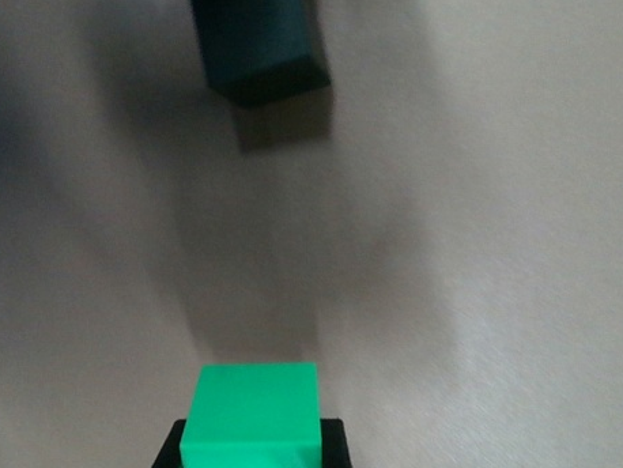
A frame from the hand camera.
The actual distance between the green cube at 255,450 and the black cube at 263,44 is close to 4.7 inches.
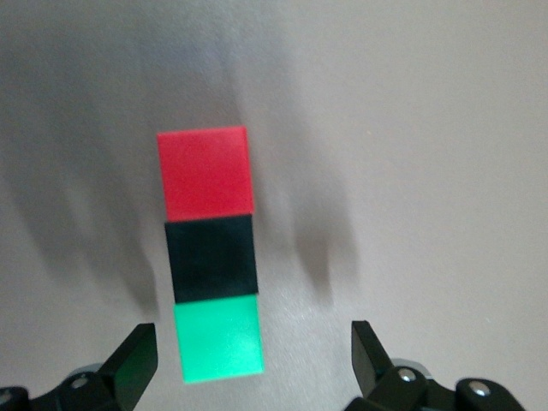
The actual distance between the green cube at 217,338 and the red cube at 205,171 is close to 2.7 inches.
